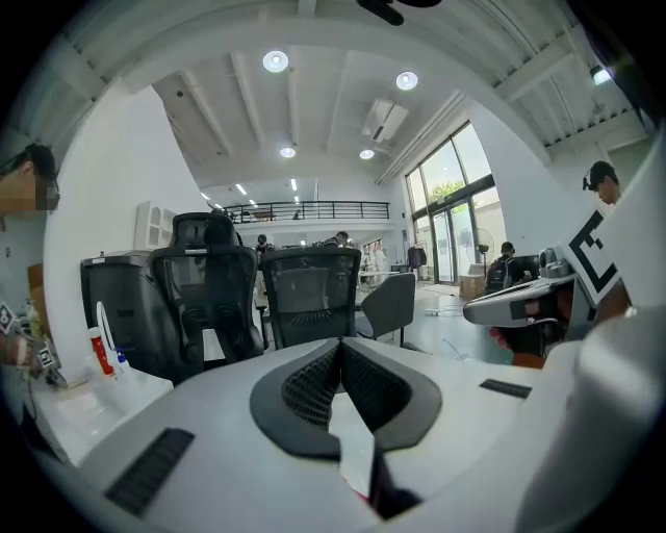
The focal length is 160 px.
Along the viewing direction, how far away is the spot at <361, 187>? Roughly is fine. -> 19 feet
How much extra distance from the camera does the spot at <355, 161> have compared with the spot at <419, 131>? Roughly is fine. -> 7 feet
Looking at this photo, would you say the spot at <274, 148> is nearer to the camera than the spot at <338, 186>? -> yes
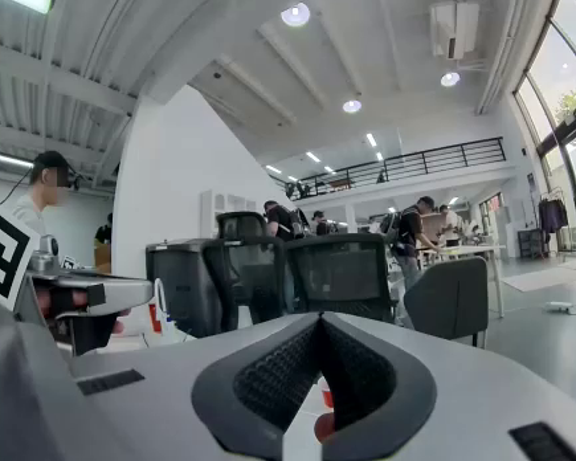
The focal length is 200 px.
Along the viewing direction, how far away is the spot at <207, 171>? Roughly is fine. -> 9 feet
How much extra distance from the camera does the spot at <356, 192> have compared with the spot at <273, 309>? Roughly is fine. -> 14 feet
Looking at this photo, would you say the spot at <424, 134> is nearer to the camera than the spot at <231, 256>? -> no
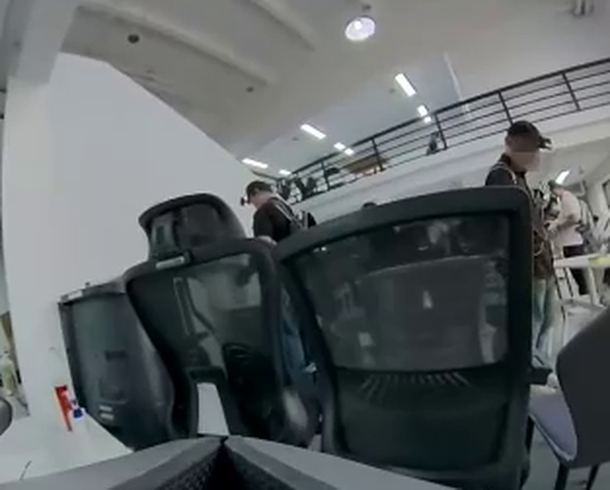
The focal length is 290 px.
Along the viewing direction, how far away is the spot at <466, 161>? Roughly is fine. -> 15 feet
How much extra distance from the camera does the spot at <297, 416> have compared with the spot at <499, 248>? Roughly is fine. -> 1 foot
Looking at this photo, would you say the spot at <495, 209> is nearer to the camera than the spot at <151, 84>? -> yes
